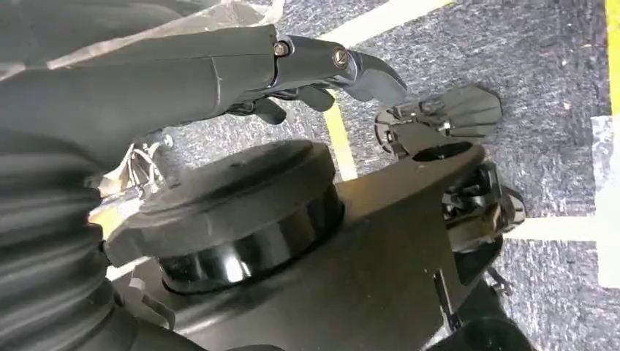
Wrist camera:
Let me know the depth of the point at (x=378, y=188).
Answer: 21.2cm.
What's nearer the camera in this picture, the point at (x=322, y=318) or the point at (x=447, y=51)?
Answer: The point at (x=322, y=318).
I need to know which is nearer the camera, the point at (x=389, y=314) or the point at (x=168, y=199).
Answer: The point at (x=168, y=199).
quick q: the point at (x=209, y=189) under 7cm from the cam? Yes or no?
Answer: No.
